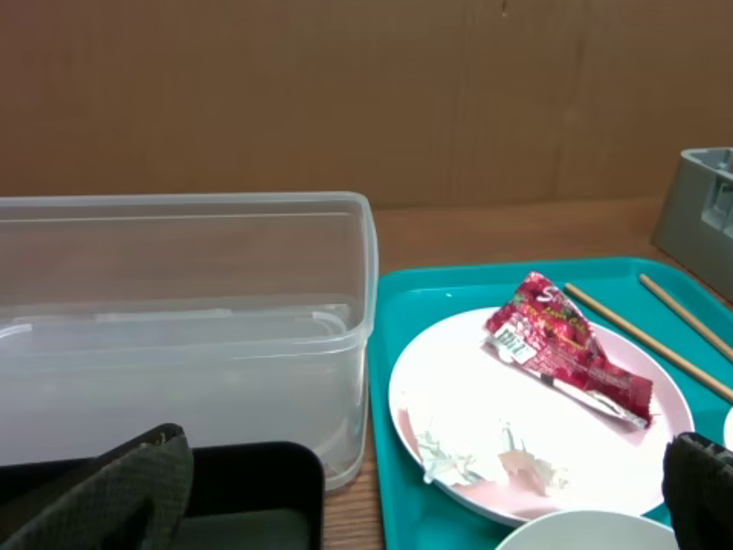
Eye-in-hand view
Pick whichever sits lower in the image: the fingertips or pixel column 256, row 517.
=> In the image, pixel column 256, row 517 appears lower than the fingertips.
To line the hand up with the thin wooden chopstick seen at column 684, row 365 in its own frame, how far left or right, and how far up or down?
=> Move the gripper 18.8 cm to the right and 14.8 cm down.
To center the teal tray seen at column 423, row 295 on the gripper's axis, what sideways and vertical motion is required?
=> In the gripper's own frame, pointing the fingers straight at the teal tray seen at column 423, row 295 calls for a shift of 0.6 cm to the left and 13.8 cm down.
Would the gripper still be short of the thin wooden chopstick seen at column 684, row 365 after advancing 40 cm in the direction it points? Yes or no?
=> no
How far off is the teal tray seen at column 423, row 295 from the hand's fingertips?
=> Estimated at 34.7 cm.
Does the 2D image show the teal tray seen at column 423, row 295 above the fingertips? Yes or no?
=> Yes.
